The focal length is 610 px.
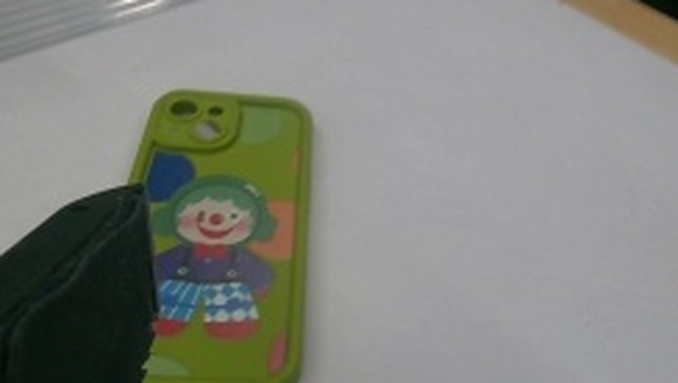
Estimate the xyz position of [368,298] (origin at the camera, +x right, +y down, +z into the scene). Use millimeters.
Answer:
(12, 43, 243)

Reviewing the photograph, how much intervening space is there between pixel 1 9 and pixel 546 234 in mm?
314

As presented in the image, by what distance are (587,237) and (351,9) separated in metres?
0.206

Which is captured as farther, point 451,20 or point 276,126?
point 451,20

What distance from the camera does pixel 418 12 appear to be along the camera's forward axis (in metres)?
0.391

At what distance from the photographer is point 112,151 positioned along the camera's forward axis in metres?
0.282

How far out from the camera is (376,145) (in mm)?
302

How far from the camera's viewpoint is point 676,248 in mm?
278

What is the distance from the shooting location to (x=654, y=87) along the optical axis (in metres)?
0.364

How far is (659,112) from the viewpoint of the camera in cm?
34.7

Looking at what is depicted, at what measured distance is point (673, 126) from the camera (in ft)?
1.116

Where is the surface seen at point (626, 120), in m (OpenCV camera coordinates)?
(0.166, -0.041, 0.338)

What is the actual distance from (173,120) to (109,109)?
4.1 centimetres

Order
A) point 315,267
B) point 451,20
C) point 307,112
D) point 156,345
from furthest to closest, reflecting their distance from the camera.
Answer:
point 451,20
point 307,112
point 315,267
point 156,345

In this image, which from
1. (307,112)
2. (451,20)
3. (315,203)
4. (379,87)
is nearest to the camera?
(315,203)

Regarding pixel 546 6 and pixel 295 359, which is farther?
pixel 546 6

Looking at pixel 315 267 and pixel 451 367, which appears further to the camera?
pixel 315 267

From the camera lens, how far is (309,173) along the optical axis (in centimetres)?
27.0

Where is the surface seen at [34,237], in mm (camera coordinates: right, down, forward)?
(-37, 5, 75)

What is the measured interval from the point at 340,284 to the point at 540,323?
83mm

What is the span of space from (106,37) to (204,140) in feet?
0.366

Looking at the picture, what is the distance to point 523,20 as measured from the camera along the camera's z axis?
1.313ft

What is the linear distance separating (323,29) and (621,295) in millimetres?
224
